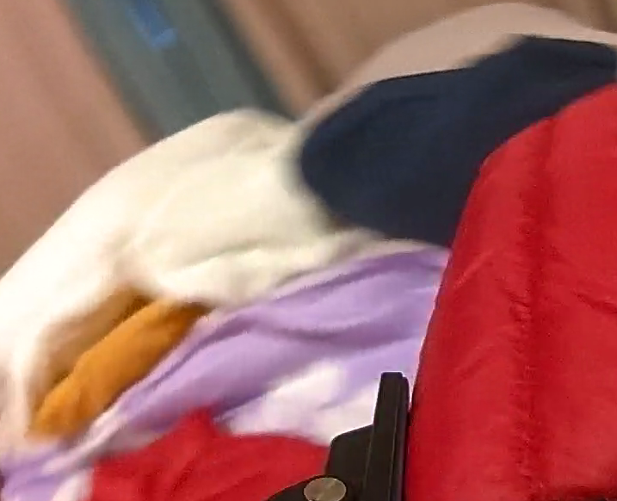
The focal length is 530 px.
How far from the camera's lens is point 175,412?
0.566 m

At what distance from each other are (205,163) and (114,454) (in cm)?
36.6

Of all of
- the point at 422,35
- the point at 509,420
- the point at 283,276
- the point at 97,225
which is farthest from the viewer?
the point at 422,35

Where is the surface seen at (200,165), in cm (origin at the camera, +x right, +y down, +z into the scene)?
(-13.8, -10.4, 65.1)

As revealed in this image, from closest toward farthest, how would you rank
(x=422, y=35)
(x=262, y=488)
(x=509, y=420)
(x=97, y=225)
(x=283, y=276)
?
(x=509, y=420) < (x=262, y=488) < (x=283, y=276) < (x=97, y=225) < (x=422, y=35)

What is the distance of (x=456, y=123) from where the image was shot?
47.6 centimetres

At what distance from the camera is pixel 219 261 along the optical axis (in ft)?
1.901

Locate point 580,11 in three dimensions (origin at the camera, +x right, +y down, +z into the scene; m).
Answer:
(0.597, -0.560, 1.016)

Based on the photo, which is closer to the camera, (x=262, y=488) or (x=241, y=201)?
(x=262, y=488)

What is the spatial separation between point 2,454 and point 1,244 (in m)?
0.947

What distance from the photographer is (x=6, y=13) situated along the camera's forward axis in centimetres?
113.6

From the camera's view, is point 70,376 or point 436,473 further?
point 70,376

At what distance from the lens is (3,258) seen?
4.865 feet

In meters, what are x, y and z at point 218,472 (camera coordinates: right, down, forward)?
(-0.092, 0.203, 0.464)

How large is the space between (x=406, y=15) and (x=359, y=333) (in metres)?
0.852

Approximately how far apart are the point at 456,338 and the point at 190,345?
1.626 feet

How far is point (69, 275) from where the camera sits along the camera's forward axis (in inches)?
24.96

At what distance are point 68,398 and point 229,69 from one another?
2.787 ft

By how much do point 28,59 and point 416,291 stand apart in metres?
1.231

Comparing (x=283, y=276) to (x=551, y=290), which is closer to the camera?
(x=551, y=290)

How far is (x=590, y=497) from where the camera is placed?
5.9 cm

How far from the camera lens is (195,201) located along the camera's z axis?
0.616 meters

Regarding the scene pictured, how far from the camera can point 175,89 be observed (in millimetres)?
1218
